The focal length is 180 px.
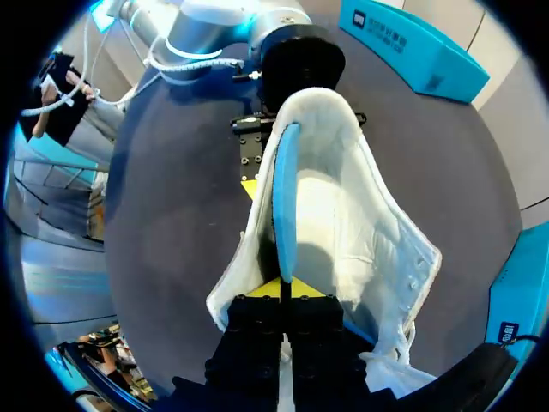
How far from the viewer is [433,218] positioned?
179 millimetres

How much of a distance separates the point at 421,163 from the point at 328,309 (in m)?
0.240

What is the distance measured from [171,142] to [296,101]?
0.232 m

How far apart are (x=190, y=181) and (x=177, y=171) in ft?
0.102

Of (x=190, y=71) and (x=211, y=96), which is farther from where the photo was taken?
(x=211, y=96)

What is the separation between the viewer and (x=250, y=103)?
9.04 inches

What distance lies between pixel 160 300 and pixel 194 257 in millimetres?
85

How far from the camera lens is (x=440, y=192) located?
0.610 ft

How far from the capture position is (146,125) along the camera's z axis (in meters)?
0.241

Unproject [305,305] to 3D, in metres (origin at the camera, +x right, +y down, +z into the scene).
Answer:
(0.009, 0.046, 0.078)

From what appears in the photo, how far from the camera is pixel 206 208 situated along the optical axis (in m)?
0.194

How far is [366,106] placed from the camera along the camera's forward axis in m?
0.222

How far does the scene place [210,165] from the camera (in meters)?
0.207

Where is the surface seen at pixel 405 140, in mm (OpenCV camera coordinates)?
(173, -103, 206)

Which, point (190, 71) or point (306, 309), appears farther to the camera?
point (190, 71)

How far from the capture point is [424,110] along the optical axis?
222 millimetres

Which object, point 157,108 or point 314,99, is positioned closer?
point 314,99
